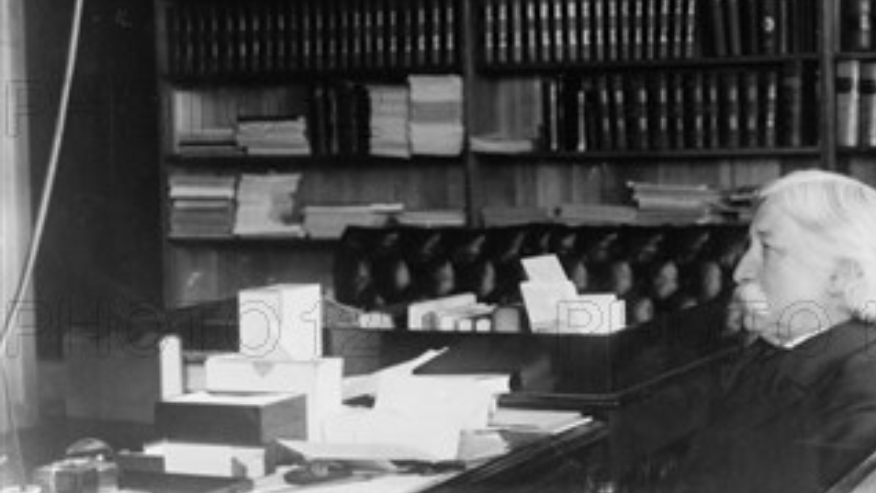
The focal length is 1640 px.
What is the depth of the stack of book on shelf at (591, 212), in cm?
513.3
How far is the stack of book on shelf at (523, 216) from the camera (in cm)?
527.7
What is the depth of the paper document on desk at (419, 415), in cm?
235.9
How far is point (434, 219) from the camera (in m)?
5.379
